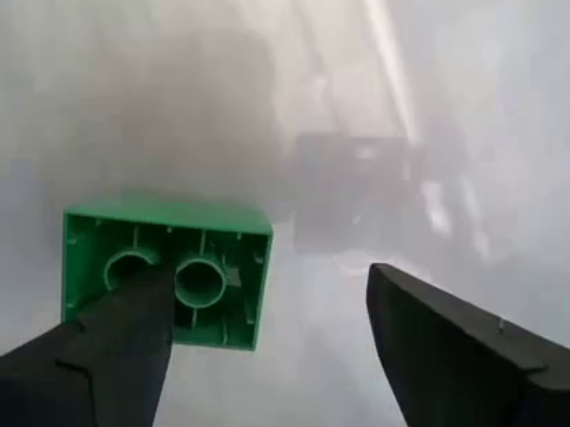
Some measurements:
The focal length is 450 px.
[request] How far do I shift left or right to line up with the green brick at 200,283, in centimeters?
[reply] left 1.8
